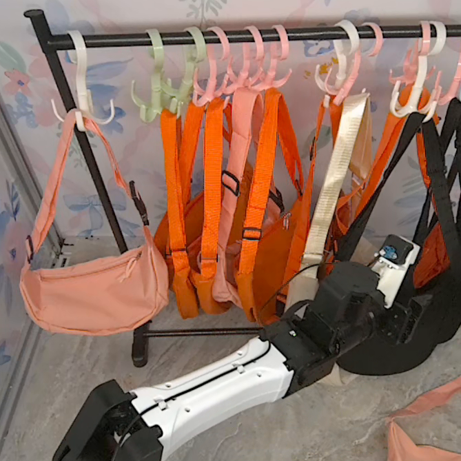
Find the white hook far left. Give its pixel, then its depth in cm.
(85, 110), 73.2 cm
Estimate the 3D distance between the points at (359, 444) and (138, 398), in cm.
54.0
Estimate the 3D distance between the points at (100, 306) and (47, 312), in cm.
8.9
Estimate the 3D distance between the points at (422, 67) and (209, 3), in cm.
39.1
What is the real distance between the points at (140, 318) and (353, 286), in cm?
47.8
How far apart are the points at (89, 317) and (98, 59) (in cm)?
46.9
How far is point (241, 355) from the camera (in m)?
0.571
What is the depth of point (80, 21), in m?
0.882
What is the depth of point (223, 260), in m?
0.901
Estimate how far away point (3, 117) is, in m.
0.990
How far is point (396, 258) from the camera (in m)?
0.658
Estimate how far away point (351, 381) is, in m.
0.984
